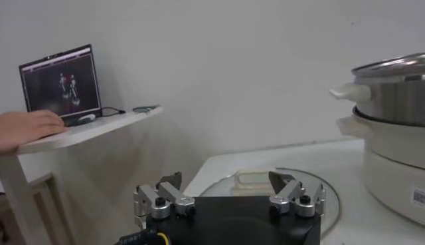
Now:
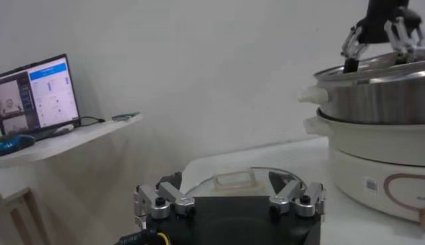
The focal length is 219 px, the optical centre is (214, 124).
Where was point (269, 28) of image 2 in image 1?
[299, 20]
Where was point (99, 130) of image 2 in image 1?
[119, 121]
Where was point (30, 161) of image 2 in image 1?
[53, 148]
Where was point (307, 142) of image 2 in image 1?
[334, 144]
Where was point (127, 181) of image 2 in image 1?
[144, 173]
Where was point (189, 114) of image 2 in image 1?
[209, 109]
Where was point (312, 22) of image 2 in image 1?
[347, 15]
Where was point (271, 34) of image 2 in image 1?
[300, 28]
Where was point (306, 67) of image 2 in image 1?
[337, 64]
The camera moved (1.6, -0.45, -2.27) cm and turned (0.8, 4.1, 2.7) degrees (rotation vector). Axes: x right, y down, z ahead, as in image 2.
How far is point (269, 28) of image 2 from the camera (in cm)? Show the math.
Same point in image 1: (299, 20)
Lens distortion: small
With the camera's turn undone = (299, 20) rotated by (-0.8, -4.1, -2.7) degrees = (276, 23)
Parallax in x = 276 - 269 = 7 px, too small to triangulate
Depth by eye ≈ 65.2 cm
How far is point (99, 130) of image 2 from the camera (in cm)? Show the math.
Same point in image 1: (119, 121)
Lens distortion: small
With the camera's turn undone = (119, 121) rotated by (-0.8, -4.1, -2.7) degrees = (100, 129)
Parallax in x = 100 - 99 = 1 px, too small to triangulate
Depth by eye ≈ 51.7 cm
